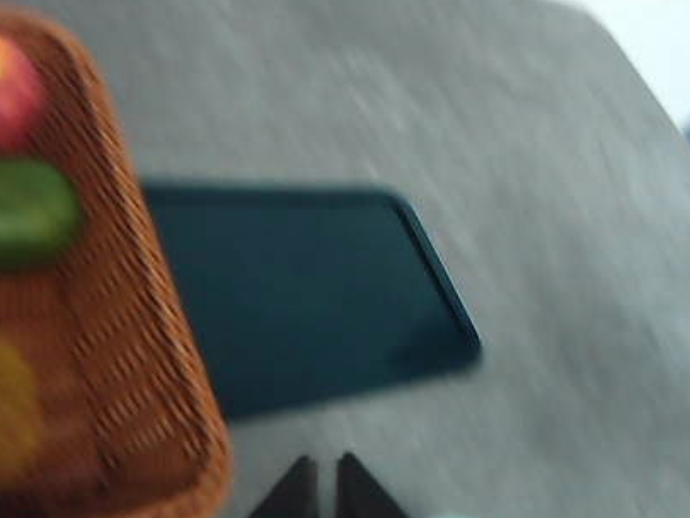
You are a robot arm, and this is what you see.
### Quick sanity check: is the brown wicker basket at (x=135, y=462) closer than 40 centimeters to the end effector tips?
Yes.

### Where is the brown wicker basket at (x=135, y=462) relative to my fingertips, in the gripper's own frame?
8.6 centimeters to the left, 12.0 centimeters down and 19.0 centimeters forward.

